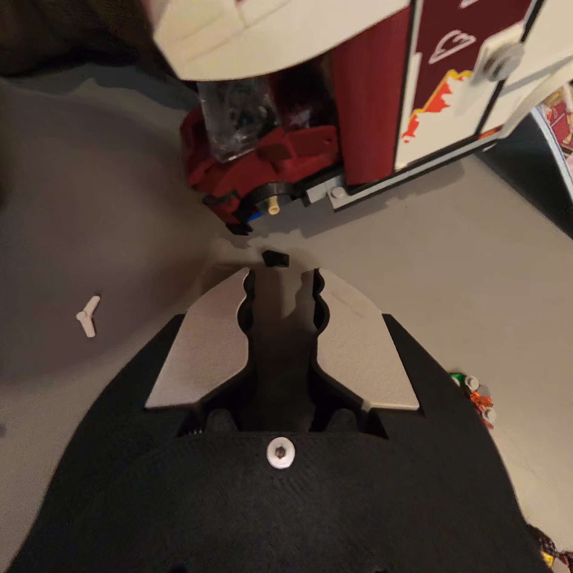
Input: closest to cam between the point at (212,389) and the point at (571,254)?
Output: The point at (212,389).
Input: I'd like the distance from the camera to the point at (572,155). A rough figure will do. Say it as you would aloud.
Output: Fifteen centimetres.
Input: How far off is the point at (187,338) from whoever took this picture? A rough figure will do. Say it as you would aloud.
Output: Eight centimetres.
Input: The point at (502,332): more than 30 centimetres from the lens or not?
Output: No.
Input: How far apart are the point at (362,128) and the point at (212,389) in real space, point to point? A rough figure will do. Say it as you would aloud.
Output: Nine centimetres.
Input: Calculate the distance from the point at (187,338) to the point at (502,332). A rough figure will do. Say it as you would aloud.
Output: Eighteen centimetres.
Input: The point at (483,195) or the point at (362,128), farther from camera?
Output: The point at (483,195).
